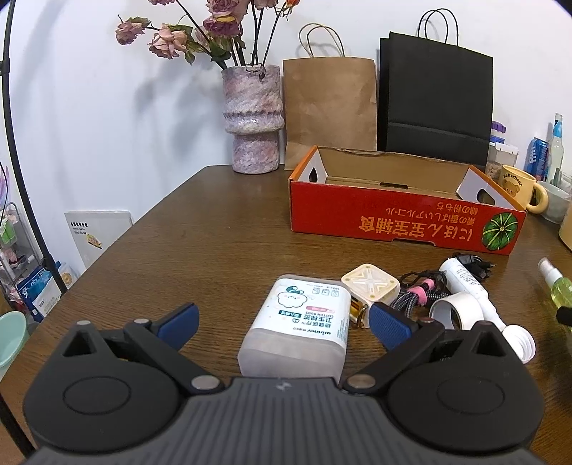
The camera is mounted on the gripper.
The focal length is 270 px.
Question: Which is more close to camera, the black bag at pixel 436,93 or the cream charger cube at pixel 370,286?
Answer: the cream charger cube

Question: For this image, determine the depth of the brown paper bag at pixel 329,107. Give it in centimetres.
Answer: 52.3 cm

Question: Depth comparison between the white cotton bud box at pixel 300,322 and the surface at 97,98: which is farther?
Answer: the surface at 97,98

